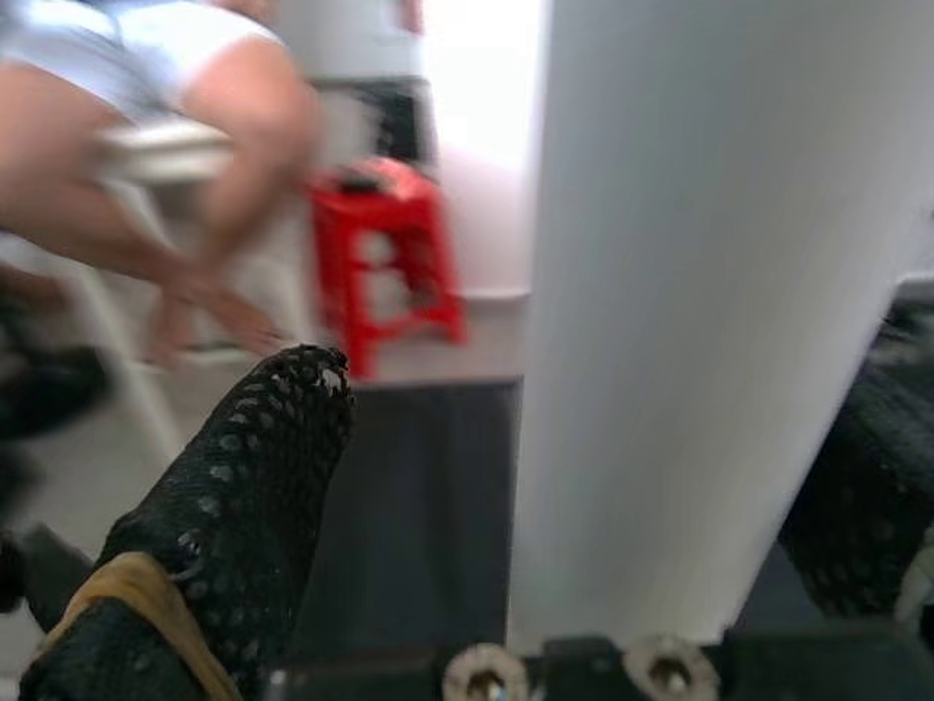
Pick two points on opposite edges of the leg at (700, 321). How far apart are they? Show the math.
Actual size ≈ 3.5 cm
Endpoints: (530, 308), (872, 335)
Size in pixels = √((872 - 530)² + (335 - 308)²) = 343 px
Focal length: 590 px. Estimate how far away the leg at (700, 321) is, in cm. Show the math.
Distance from the camera = focal length × actual size / size in pixels = 590 × 3.5 / 343 = 6.0 cm
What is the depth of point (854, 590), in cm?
6.7
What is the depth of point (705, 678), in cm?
4.9
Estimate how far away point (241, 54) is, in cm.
82.3
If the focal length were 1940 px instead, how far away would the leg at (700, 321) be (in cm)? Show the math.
Distance from the camera = focal length × actual size / size in pixels = 1940 × 3.5 / 343 = 19.8 cm
